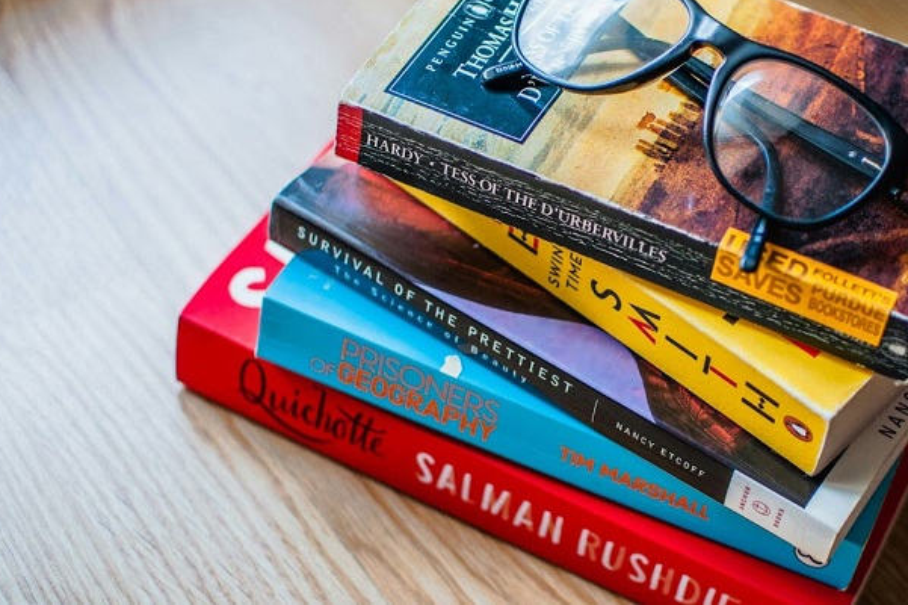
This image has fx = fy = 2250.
<question>Is the eyeglass lens at (795, 141) small enough across to fit a 10 centimetres opening? (yes/no)</question>
<answer>Yes.</answer>
